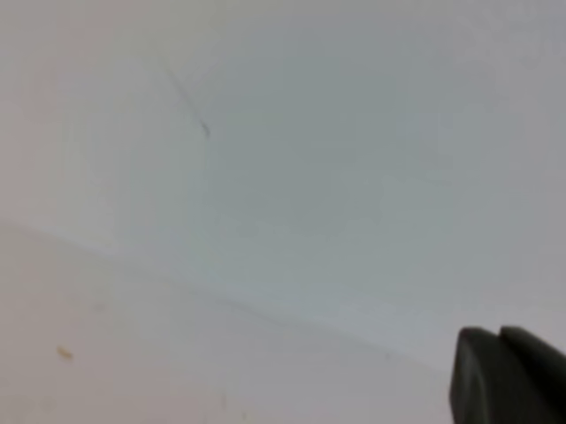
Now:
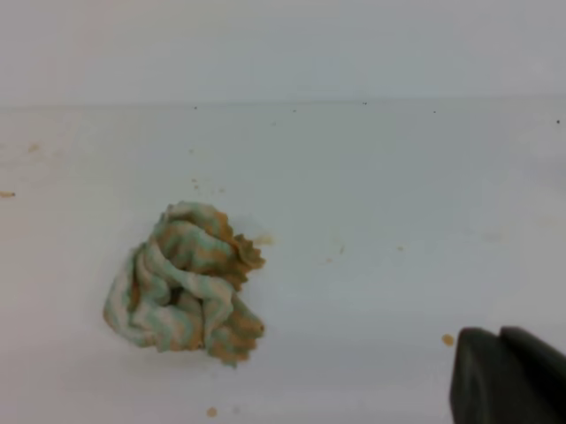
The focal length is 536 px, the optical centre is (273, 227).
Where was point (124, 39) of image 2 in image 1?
[193, 253]
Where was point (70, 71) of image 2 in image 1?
[140, 263]
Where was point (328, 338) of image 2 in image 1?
out of view
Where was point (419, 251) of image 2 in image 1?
out of view
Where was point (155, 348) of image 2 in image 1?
out of view
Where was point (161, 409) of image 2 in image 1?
out of view
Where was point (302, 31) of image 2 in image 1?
[340, 291]
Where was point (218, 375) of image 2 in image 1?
out of view
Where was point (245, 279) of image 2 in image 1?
out of view
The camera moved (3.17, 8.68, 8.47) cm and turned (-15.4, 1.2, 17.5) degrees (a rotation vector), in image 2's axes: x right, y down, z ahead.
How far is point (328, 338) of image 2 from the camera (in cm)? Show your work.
Match in image 1: out of view, so can't triangulate
Depth ≈ 36.0 cm
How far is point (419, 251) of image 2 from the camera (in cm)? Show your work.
Match in image 1: out of view, so can't triangulate
Depth ≈ 42.7 cm
